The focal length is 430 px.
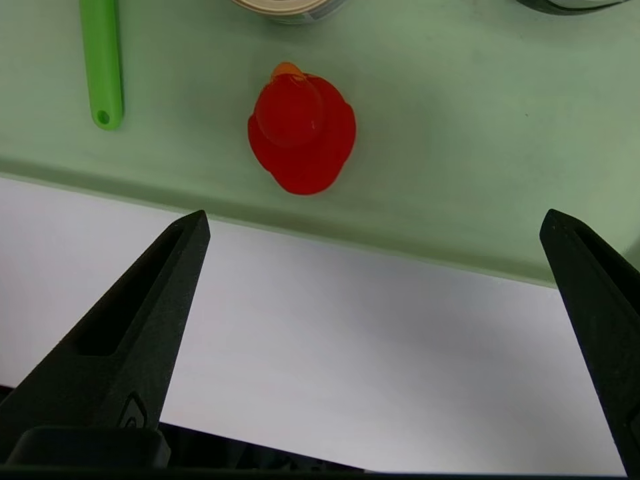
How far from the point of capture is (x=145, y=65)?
200 mm

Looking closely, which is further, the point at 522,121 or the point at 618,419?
the point at 522,121

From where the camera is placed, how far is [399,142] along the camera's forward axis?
19.4 cm

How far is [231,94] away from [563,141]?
149mm

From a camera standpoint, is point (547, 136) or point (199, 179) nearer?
point (547, 136)

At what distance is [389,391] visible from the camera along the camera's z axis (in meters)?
0.235

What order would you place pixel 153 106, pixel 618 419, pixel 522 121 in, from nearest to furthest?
1. pixel 618 419
2. pixel 522 121
3. pixel 153 106

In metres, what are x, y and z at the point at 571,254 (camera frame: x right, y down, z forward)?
(0.059, 0.003, 0.099)

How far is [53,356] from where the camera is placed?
7.3 centimetres

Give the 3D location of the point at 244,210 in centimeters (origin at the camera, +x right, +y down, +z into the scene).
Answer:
(-3.7, -1.4, 21.3)

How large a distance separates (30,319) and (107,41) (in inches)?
6.62

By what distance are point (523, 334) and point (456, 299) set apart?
3.9cm

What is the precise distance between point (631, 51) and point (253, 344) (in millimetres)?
222

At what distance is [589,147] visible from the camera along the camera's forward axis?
0.183 m

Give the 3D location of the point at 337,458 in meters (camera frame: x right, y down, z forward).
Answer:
(0.011, 0.130, 0.255)

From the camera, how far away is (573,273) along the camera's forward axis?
0.098 m

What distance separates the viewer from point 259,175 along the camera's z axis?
20.8cm

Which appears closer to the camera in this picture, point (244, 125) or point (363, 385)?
point (244, 125)

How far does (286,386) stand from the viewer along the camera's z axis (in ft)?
0.803

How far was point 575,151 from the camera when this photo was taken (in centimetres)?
18.4

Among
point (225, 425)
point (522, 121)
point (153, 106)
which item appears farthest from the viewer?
point (225, 425)

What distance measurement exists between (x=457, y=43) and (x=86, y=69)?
16.2cm

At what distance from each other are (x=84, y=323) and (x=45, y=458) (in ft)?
0.095
